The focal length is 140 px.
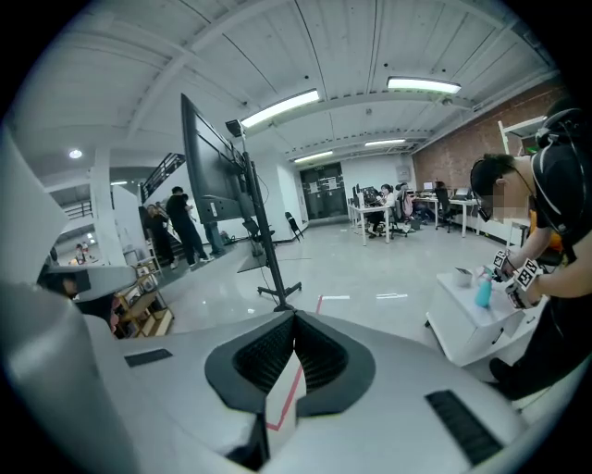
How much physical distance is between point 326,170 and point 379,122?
2.566 m

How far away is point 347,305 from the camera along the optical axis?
50.14 inches

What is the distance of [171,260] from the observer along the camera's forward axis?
298.2cm

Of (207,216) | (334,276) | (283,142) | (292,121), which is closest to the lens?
(207,216)

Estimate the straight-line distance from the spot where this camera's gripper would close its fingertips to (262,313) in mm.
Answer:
1498

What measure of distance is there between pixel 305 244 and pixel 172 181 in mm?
5102

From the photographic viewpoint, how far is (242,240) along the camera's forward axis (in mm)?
4491

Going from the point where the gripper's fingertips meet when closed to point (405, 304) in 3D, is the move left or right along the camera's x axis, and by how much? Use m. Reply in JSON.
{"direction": "right", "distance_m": 1.026}

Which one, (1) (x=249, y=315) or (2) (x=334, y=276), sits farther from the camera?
(2) (x=334, y=276)

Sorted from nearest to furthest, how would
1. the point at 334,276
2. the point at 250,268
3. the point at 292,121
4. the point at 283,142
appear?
the point at 250,268 → the point at 334,276 → the point at 292,121 → the point at 283,142

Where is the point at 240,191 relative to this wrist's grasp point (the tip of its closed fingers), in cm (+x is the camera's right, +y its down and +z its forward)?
(-39.7, -41.4, 82.7)

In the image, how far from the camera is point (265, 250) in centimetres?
114.0

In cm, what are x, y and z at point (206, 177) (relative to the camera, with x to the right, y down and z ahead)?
(-41.6, -29.5, 54.6)

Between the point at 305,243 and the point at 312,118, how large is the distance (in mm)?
3025

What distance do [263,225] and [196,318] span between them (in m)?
1.436

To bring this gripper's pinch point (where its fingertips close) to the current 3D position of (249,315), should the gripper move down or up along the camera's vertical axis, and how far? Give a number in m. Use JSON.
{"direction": "down", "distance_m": 0.741}

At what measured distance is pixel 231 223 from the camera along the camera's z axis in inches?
177.39

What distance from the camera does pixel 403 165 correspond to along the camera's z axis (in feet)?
13.713

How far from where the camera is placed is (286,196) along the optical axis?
414.2cm

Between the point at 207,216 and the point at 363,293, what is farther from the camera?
the point at 363,293

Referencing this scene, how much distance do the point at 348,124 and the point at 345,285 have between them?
371.3 cm

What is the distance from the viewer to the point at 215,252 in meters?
3.332

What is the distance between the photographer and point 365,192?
2498 mm

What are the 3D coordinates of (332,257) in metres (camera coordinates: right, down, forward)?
(0.644, 0.301, 2.489)

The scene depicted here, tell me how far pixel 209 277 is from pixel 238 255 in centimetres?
102.1

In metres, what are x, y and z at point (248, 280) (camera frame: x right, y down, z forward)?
(-0.803, 0.638, 2.191)

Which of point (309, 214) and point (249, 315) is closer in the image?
point (249, 315)
